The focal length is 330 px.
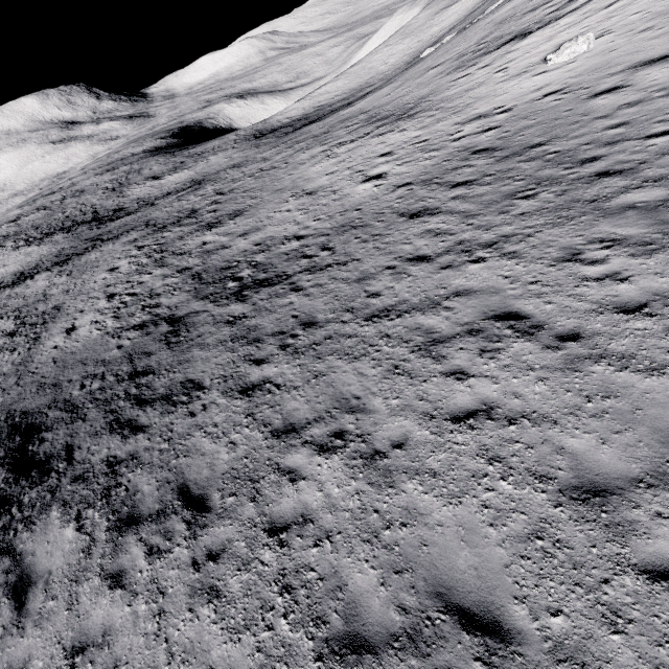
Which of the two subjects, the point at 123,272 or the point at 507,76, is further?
the point at 123,272

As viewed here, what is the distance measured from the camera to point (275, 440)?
7.87 m

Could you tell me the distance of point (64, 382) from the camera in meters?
14.0

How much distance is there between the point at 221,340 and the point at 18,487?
7.18 m

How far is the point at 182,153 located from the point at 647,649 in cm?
8708

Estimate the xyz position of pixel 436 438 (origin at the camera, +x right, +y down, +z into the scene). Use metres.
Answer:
(1.97, 2.01, 6.45)

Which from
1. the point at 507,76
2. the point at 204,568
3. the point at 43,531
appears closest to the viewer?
the point at 204,568

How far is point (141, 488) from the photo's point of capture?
8.30 metres

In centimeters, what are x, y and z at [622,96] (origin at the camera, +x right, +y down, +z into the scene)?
(1059, -875, 1230)

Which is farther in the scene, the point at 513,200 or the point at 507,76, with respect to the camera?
the point at 507,76

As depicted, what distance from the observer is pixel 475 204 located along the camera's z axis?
1183 cm

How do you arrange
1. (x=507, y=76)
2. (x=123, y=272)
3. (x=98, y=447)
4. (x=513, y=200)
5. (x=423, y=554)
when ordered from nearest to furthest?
(x=423, y=554) → (x=98, y=447) → (x=513, y=200) → (x=507, y=76) → (x=123, y=272)

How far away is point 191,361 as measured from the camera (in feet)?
38.6

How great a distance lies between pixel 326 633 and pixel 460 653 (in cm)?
187

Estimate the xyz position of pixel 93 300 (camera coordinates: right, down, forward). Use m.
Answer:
(-14.86, -2.09, 20.62)

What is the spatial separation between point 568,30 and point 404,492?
26.8m

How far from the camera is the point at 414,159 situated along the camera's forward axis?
17.2 meters

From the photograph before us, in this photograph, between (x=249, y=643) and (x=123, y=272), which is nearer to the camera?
(x=249, y=643)

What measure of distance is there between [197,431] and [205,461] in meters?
1.16

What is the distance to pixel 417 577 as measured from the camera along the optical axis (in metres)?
5.01

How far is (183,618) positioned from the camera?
580 centimetres

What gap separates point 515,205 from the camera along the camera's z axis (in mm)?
10758

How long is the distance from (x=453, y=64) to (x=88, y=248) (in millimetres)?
36683
